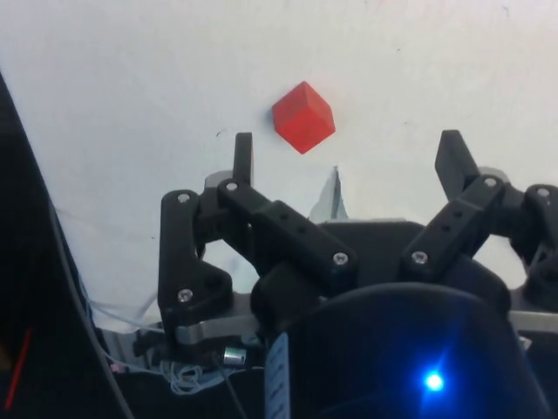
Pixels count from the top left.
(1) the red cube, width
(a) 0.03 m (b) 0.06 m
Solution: (b) 0.06 m
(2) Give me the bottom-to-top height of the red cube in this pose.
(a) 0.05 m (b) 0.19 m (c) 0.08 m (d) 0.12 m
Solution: (a) 0.05 m
